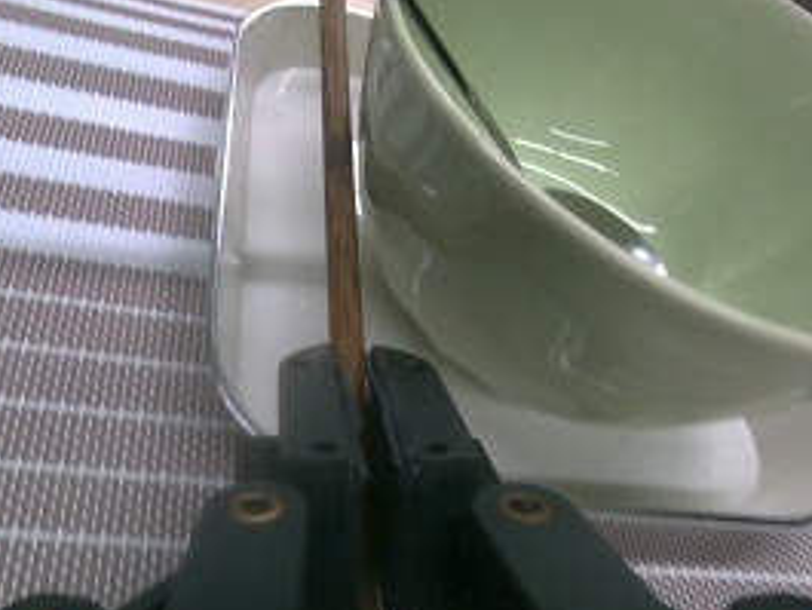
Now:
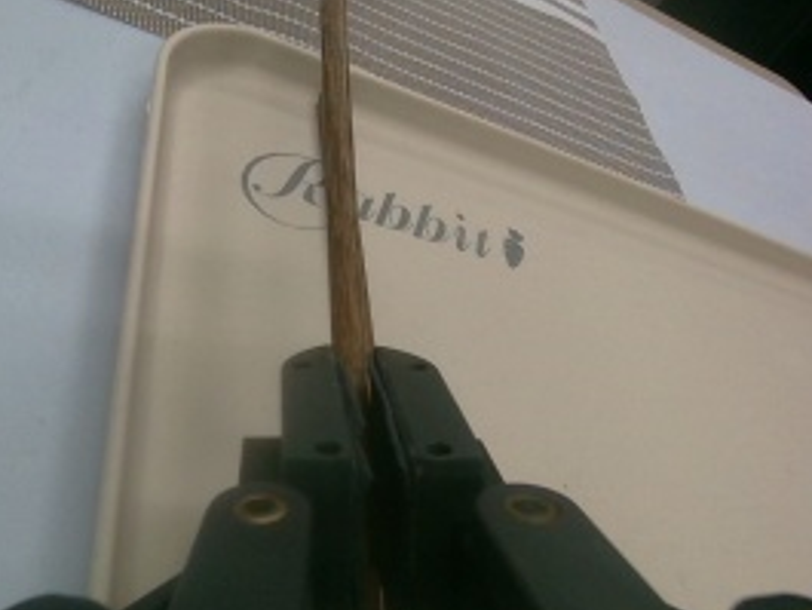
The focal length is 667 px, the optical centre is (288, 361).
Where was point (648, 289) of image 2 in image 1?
out of view
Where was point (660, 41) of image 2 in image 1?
out of view
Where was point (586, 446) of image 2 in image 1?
out of view
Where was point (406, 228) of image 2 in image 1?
out of view
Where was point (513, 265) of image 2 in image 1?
out of view
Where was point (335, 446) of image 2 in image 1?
on the gripper
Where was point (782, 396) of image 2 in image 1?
out of view
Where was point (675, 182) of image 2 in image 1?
out of view
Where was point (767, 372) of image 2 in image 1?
out of view
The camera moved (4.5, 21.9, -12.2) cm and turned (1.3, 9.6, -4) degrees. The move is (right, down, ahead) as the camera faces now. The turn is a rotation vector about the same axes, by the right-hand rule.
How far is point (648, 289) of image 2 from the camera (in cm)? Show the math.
Same point in image 1: out of view, so can't triangulate
Depth ≈ 24.8 cm
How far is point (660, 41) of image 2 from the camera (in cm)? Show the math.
Same point in image 1: out of view, so can't triangulate
Depth ≈ 43.2 cm
